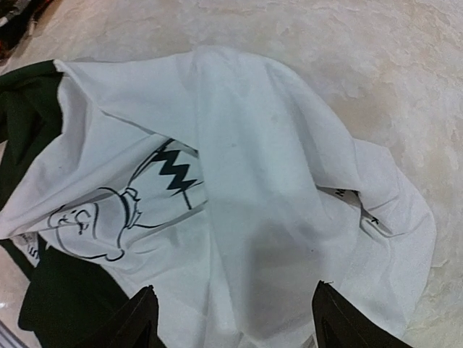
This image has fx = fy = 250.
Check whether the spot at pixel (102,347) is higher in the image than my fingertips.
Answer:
No
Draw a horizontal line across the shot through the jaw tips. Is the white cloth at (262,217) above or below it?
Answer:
Above
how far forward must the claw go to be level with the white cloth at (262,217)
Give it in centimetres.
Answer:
6 cm
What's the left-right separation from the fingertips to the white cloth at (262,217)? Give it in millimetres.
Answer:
Right: 18 mm
